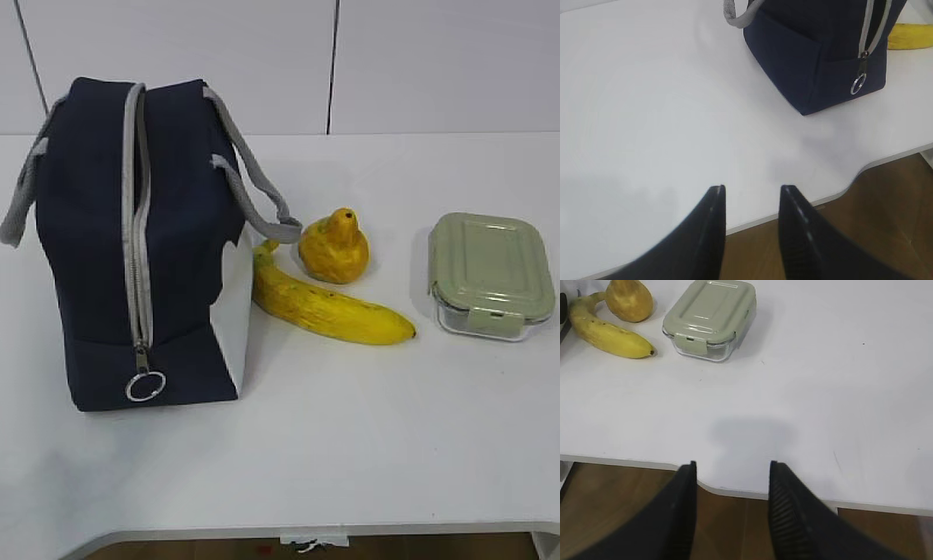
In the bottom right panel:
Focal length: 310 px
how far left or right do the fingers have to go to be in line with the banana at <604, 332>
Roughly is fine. Left by 173 mm
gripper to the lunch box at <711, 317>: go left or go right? Left
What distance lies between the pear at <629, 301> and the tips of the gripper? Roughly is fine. About 435 mm
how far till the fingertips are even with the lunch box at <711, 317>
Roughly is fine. About 336 mm
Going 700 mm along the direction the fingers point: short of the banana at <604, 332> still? No
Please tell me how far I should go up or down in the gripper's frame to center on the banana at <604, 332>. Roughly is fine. Up by 2 mm
